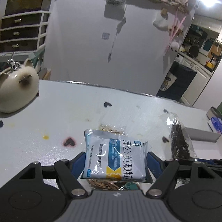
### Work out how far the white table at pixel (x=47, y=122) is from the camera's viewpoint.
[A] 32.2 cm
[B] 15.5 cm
A

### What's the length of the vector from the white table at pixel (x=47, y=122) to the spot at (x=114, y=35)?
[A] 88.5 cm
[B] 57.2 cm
A

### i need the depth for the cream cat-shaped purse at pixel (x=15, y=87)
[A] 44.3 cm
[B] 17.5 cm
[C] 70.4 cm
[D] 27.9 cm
D

